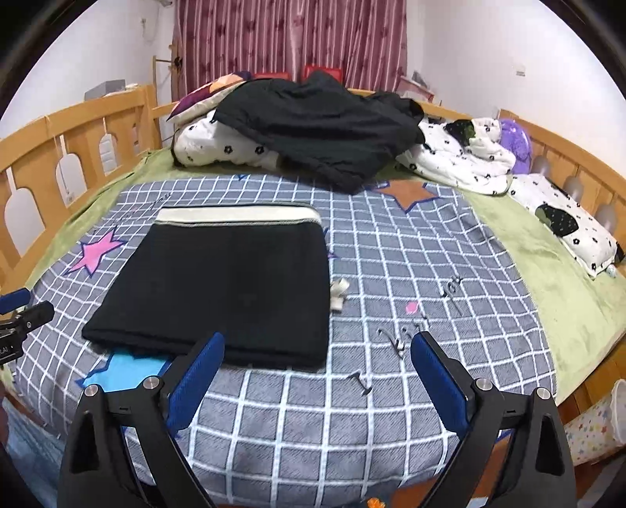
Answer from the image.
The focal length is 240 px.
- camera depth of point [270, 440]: 0.176 meters
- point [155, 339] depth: 0.210 meters
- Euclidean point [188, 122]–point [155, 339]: 0.766 meters
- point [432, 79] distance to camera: 1.570 meters
